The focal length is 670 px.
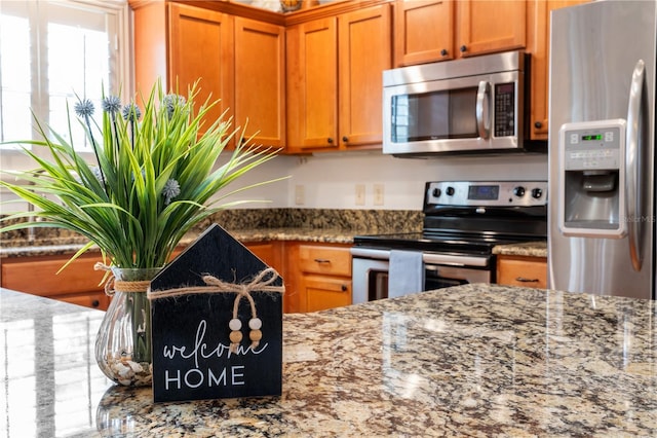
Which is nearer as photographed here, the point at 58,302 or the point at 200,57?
the point at 58,302

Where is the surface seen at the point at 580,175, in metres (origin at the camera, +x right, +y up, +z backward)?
(1.04, 0.18, -2.75)

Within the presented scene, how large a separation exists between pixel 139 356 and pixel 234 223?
3.53 meters

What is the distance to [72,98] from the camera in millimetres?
3764

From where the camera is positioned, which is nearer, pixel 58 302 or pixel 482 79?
pixel 58 302

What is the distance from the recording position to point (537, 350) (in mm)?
1001

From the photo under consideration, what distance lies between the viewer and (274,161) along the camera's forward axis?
458cm

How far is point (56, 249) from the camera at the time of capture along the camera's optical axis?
2951 millimetres

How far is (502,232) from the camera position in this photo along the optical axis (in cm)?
341

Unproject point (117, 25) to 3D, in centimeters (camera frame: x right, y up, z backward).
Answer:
(-123, 113, -389)

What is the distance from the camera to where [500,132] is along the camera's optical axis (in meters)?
3.17

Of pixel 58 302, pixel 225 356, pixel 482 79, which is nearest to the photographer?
pixel 225 356

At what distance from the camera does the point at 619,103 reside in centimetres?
258

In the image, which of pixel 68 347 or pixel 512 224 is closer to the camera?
pixel 68 347

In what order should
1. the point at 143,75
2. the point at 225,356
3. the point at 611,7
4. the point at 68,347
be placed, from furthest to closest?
the point at 143,75, the point at 611,7, the point at 68,347, the point at 225,356

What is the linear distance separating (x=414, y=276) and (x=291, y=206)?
1691 millimetres

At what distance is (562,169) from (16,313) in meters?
2.16

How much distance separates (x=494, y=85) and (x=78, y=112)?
264 centimetres

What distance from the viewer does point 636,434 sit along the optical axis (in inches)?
26.5

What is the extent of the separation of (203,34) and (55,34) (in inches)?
31.3

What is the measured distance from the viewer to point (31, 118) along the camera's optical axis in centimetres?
354

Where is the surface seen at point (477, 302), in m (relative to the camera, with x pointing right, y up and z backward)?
(0.32, -0.18, -1.41)

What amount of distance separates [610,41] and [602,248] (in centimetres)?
81
